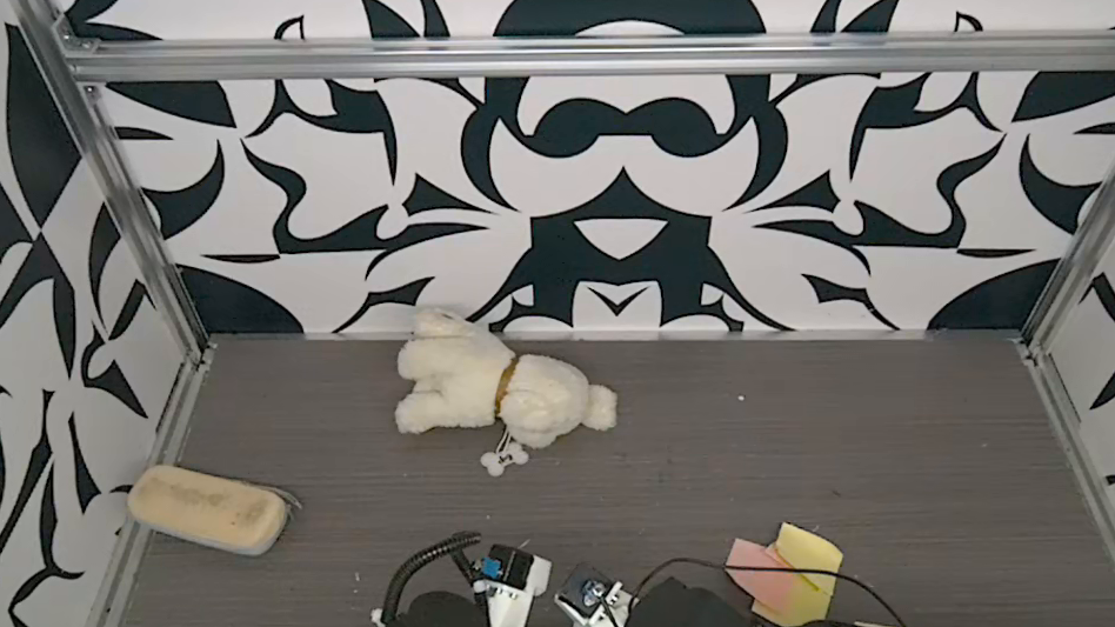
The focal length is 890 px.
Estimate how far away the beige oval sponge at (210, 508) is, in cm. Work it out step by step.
True size ≈ 19.0 cm
Edges: (131, 486), (288, 531)
Size in the image = sqrt((288 - 131)^2 + (531 - 486)^2) = 163 px
Distance = focal length * true size / size in the image = 890 * 19.0 / 163 = 103.7 cm
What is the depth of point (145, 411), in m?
1.15
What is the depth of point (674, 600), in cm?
56.9
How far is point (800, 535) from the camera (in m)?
1.02
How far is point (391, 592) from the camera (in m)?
0.60
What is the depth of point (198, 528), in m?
1.01
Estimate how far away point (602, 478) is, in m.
1.08
